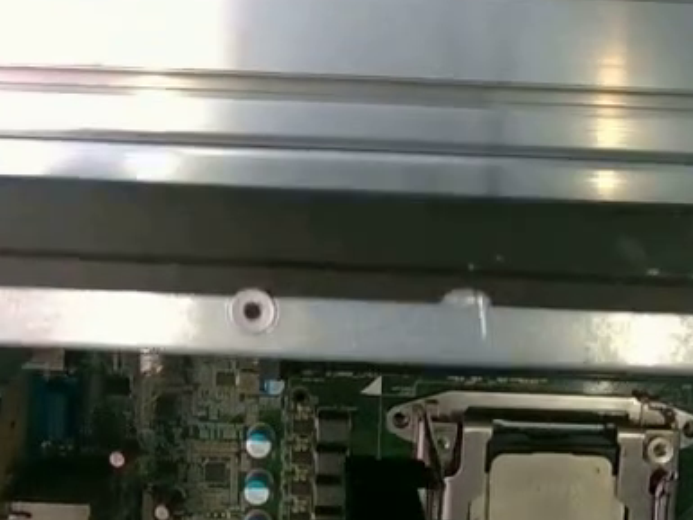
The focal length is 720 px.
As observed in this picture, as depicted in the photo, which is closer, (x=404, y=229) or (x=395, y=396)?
(x=404, y=229)

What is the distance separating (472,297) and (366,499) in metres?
0.064

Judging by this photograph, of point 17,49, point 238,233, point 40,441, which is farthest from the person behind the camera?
point 17,49

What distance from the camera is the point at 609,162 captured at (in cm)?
26.0

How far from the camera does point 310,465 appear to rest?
235 mm

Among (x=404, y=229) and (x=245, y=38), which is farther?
(x=245, y=38)

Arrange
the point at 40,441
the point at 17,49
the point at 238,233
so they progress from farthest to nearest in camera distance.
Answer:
the point at 17,49
the point at 40,441
the point at 238,233

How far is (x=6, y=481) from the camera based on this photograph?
20.9 cm

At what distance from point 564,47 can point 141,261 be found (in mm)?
217

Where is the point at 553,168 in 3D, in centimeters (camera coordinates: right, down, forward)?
(7.6, -3.4, 26.0)

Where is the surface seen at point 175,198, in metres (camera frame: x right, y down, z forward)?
(-0.018, -0.007, 0.075)

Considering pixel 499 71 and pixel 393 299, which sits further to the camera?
pixel 499 71

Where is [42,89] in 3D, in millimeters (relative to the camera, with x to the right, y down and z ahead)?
(-108, -61, 248)

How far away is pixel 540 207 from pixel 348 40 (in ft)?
0.622

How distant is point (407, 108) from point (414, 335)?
0.618 feet

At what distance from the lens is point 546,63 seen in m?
0.254

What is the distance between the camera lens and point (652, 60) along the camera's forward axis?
25.4 centimetres

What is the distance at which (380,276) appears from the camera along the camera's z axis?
0.255ft

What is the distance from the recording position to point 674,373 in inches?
3.18

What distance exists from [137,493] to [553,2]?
22.1cm

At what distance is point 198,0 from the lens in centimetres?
24.7

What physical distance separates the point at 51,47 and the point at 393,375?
0.164 m

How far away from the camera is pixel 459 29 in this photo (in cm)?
25.1
